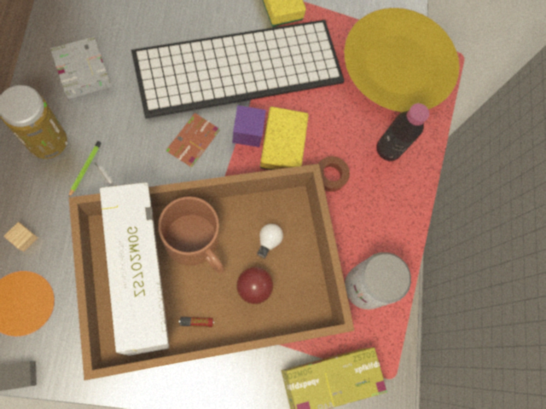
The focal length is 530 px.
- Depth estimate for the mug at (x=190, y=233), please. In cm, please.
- 85.6cm
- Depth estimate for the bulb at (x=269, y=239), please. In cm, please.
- 83.7cm
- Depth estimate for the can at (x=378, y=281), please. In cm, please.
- 76.1cm
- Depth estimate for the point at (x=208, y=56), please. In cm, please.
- 93.6cm
